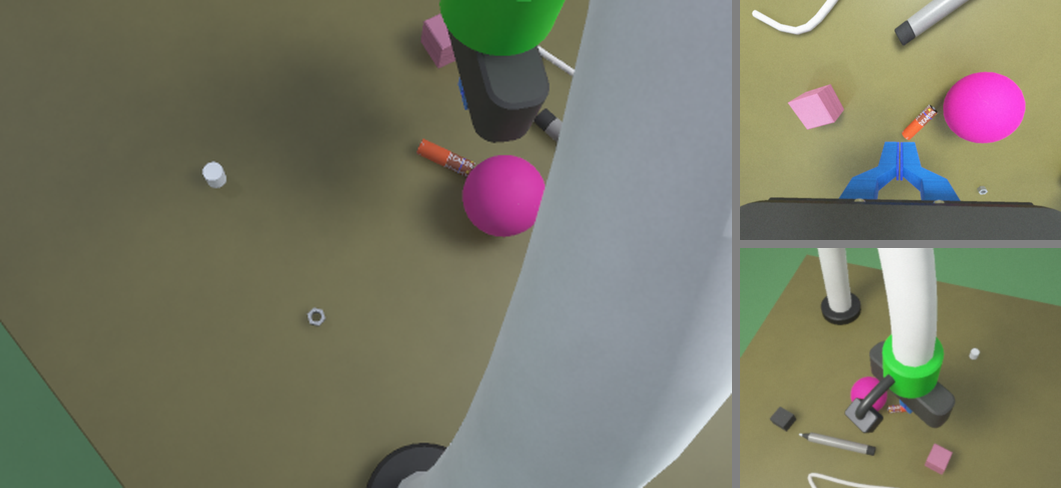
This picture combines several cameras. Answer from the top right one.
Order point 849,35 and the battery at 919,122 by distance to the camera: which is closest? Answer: point 849,35
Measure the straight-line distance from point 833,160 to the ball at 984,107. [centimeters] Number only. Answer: 21.3
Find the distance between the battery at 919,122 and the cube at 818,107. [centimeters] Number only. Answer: 10.9
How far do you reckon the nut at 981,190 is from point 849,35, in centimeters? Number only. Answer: 29.1
